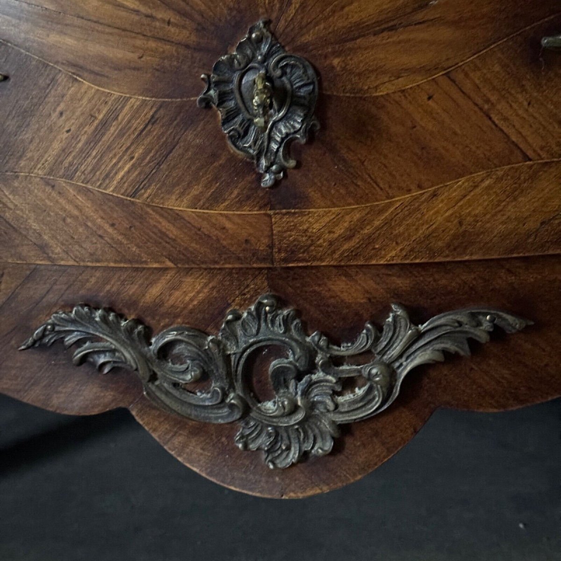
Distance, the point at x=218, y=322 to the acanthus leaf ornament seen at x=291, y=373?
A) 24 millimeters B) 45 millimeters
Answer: B
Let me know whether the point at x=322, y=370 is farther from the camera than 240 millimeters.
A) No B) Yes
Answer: B
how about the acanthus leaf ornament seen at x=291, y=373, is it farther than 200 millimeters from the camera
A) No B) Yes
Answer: B
